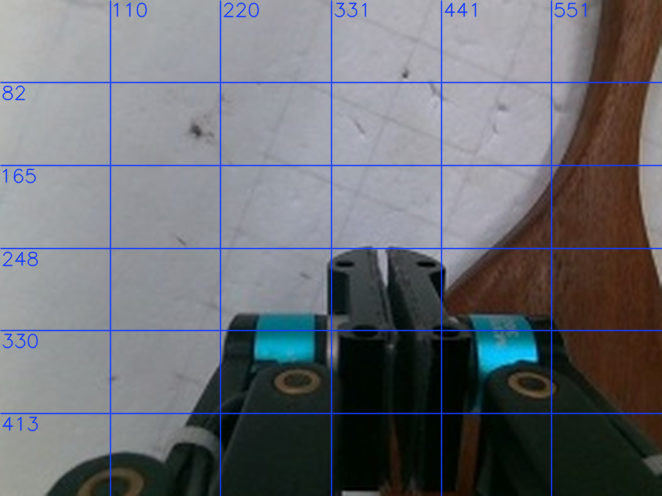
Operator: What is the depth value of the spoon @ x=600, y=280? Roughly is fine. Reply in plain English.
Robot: The spoon @ x=600, y=280 is at a depth of 0.13 m.
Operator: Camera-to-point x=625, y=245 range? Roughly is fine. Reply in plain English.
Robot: The camera sees point x=625, y=245 at a depth of 0.13 m.
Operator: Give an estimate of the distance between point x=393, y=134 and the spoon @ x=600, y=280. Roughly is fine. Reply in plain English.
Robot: The straight-line distance between point x=393, y=134 and the spoon @ x=600, y=280 is 0.06 m.
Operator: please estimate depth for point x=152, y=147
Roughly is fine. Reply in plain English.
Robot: In camera coordinates, point x=152, y=147 has a depth of 0.13 m.
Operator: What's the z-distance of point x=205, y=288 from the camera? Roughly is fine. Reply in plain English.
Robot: Judging by eye, point x=205, y=288 is 0.14 m from the camera.
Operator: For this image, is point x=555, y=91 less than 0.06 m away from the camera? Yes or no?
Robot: no
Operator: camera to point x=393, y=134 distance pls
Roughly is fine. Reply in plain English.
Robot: The camera is separated from point x=393, y=134 by 0.14 m.
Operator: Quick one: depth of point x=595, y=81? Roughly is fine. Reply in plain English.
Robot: Point x=595, y=81 is at a depth of 0.13 m.
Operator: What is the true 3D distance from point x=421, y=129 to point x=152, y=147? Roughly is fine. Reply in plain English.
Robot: The 3D distance between point x=421, y=129 and point x=152, y=147 comes to 0.07 m.
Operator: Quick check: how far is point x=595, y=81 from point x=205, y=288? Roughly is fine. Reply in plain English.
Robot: The distance of point x=595, y=81 from point x=205, y=288 is about 0.11 m.
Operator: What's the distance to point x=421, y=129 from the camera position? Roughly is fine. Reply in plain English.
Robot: The estimated depth of point x=421, y=129 from the camera is 0.14 m.
